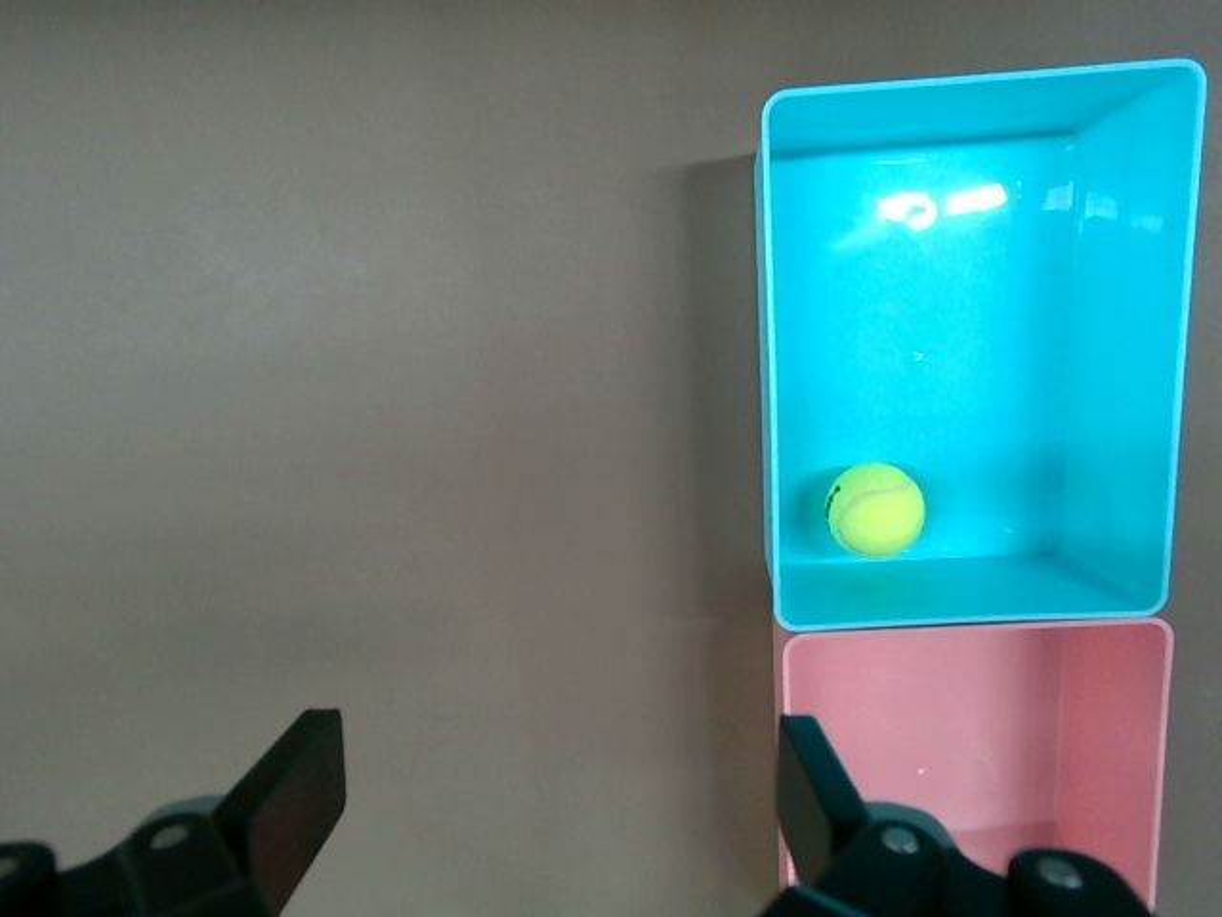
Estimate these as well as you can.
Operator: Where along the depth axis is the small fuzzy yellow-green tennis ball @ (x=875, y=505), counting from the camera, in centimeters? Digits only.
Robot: 48.1
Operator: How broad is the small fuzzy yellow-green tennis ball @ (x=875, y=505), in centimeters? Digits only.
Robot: 6.3
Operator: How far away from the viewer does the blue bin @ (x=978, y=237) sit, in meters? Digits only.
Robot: 0.509
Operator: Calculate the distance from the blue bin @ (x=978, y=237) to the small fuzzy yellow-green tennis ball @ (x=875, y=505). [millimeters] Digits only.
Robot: 203
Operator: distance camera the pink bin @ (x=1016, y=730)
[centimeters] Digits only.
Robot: 56.9
